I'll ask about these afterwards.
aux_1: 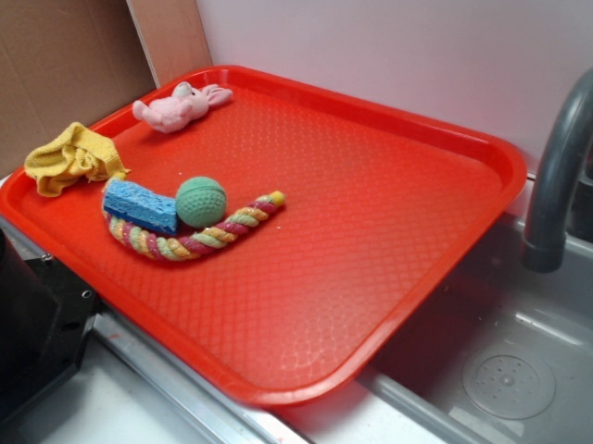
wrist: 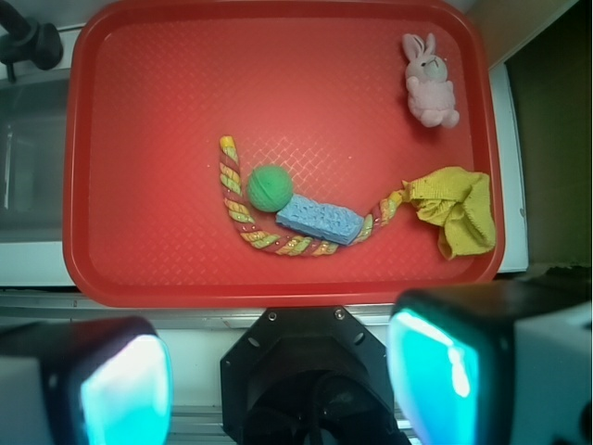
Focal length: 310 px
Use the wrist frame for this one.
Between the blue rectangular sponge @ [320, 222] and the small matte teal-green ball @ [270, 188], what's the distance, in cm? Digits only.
5.1

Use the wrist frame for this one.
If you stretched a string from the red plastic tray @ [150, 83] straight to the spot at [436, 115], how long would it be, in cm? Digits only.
27.7

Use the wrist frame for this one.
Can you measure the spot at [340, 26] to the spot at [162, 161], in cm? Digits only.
22.3

